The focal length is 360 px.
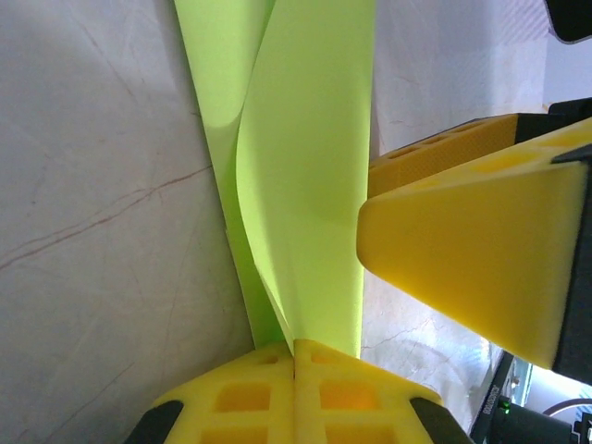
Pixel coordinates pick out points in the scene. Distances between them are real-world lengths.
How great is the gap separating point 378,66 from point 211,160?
0.264 feet

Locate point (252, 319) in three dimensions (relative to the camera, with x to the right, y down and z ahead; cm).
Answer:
(-0.9, 2.3, 8.7)

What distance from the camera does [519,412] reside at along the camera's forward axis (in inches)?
13.77

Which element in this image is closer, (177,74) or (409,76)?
(177,74)

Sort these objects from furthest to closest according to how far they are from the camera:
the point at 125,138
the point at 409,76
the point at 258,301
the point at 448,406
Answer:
the point at 448,406 > the point at 409,76 > the point at 258,301 > the point at 125,138

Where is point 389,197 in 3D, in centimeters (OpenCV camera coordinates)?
(2.0, -0.5, 7.3)

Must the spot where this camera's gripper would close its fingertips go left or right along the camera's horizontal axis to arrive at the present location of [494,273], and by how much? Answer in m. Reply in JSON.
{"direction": "right", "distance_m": 0.034}

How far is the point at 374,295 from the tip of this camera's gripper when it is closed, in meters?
0.058

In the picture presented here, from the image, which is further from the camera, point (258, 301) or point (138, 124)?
point (258, 301)

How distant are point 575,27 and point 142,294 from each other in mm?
161

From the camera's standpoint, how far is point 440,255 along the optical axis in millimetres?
67

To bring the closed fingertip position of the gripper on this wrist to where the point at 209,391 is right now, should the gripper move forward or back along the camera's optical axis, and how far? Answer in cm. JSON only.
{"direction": "back", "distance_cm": 2.5}

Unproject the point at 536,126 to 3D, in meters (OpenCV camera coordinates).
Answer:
(0.077, -0.030, 0.112)

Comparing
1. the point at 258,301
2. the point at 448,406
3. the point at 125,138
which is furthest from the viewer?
the point at 448,406

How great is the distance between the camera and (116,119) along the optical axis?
0.197ft

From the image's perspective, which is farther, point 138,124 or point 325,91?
point 325,91

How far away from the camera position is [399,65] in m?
0.138

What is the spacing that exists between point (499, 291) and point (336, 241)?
0.045 meters

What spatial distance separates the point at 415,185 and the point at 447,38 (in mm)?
140

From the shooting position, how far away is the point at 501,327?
2.43 inches

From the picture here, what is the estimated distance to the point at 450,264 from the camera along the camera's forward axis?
0.066 meters

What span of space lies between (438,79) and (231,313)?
0.151 metres

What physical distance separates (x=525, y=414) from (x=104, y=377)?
1.358ft

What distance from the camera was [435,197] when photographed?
66 millimetres

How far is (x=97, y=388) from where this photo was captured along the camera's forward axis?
0.062 metres

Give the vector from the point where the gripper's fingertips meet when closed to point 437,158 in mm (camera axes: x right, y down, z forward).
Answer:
(44, -55, 18)

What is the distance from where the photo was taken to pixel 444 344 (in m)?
0.225
